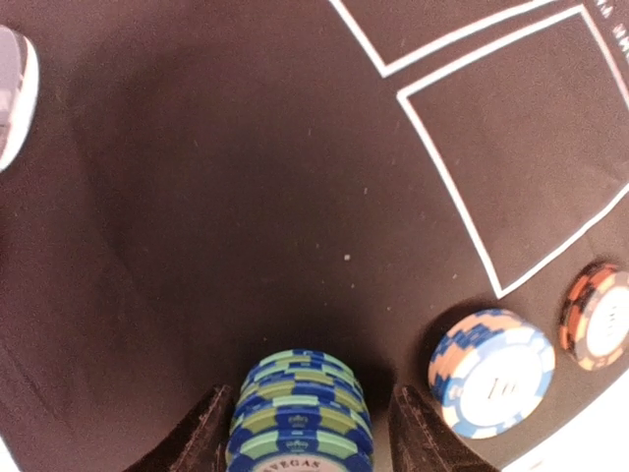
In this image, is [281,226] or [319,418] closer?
[319,418]

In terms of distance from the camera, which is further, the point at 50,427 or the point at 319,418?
the point at 50,427

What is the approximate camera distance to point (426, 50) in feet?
0.275

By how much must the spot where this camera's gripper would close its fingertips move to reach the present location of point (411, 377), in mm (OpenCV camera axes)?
(32, -5, 5)

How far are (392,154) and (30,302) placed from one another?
0.447 ft

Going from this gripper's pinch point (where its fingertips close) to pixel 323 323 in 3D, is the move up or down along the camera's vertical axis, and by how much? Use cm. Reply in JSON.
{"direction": "up", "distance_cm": 2.5}

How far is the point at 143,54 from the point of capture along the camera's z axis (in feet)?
0.275

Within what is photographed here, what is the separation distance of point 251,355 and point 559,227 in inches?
4.30

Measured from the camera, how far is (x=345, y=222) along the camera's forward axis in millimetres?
91

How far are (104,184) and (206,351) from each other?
0.061 m

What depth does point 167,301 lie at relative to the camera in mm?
94

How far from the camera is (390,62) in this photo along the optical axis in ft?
0.278

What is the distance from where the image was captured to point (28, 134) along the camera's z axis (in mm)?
86

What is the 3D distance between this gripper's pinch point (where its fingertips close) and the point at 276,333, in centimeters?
2.4

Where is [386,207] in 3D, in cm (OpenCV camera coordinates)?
(2.1, -0.7, 9.1)

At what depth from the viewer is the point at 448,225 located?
91 mm

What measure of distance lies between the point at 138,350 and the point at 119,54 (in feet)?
0.316

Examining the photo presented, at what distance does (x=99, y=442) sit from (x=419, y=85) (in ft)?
0.583

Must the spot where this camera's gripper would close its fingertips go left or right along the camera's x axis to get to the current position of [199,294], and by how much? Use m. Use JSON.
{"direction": "left", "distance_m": 0.034}

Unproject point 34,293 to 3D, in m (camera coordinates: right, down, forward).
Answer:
(-0.102, 0.023, 0.093)

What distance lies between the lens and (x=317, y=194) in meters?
0.090

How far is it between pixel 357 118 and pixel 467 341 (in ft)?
0.230

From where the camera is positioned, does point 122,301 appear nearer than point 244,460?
No

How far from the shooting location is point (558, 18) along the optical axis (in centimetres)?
8.1

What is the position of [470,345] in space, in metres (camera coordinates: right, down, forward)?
(0.044, 0.032, 0.083)
